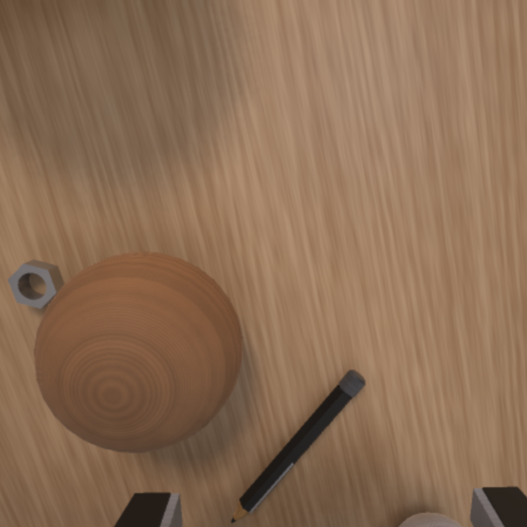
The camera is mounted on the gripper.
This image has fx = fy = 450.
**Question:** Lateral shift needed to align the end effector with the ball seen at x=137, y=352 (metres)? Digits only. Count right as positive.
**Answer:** -0.051

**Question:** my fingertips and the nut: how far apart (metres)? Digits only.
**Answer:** 0.140

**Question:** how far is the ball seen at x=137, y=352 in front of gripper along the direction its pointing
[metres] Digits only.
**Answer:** 0.016

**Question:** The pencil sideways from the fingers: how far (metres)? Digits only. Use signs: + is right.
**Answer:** -0.004

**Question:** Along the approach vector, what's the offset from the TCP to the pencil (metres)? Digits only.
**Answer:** 0.071

